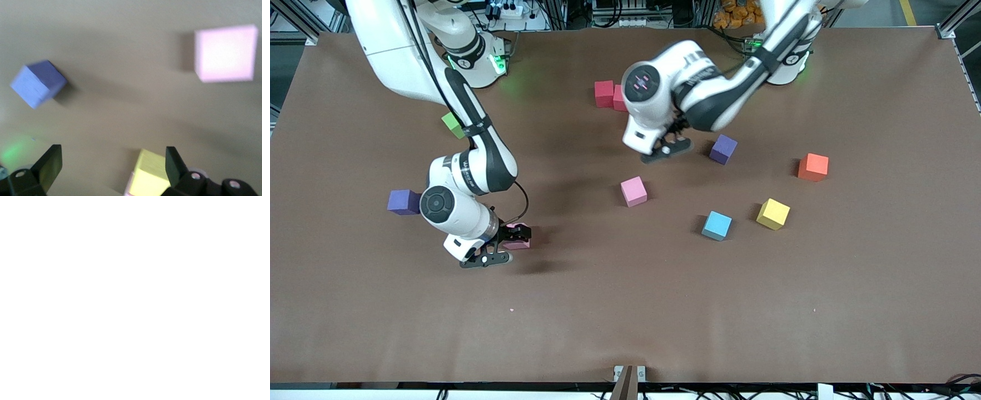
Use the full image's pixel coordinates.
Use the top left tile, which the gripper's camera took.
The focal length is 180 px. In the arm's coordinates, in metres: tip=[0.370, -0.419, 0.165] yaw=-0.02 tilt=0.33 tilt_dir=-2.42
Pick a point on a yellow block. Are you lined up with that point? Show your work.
Yellow block: pixel (150, 173)
Spot straight below the gripper: (142, 94)
Error right in the image ≈ 0.024 m
Error up in the image ≈ -0.126 m
Image right, in the arm's axes = (cos(yaw), sin(yaw)) = (cos(-0.02), sin(-0.02)) = (1.000, -0.020)
Image up, in the arm's axes = (-sin(yaw), cos(yaw)) = (0.020, 1.000)
Move = error right × image right + error up × image up = 0.024 × (1.000, -0.020) + (-0.126) × (0.020, 1.000) = (0.021, -0.126) m
New position = tip + move = (0.370, -0.419) + (0.021, -0.126) = (0.391, -0.545) m
Length of the move = √(0.021² + (-0.126)²) = 0.128 m
Lined up (within 0.02 m)? 0.128 ≥ 0.02, so no
